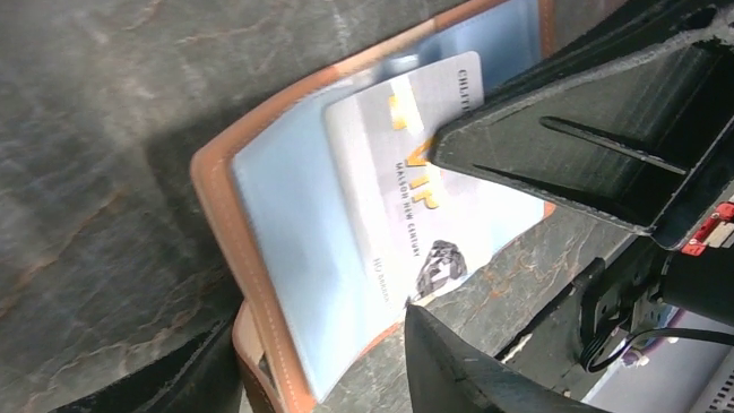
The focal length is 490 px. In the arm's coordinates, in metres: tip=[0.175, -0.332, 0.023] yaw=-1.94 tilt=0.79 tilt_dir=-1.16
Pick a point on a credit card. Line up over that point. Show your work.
Credit card: at (397, 199)
Where the gripper would land: (310, 310)
Offset right in the image ~ 0.038 m
Offset up in the image ~ 0.030 m
Image right, in the arm's axes = (cos(yaw), sin(yaw)) = (cos(-1.94), sin(-1.94)) = (-0.361, -0.933)
Image up, in the arm's axes = (-sin(yaw), cos(yaw)) = (0.933, -0.361)
Move = offset right * image right + offset up * image up = 0.038 * (-0.361, -0.933) + 0.030 * (0.933, -0.361) = (0.014, -0.046) m
New position = tip + move = (0.175, -0.332) + (0.014, -0.046) = (0.189, -0.378) m
Distance to move = sqrt(0.014**2 + (-0.046)**2) = 0.048 m
Lined up to begin with (within 0.02 m)? 0.048 >= 0.02, so no
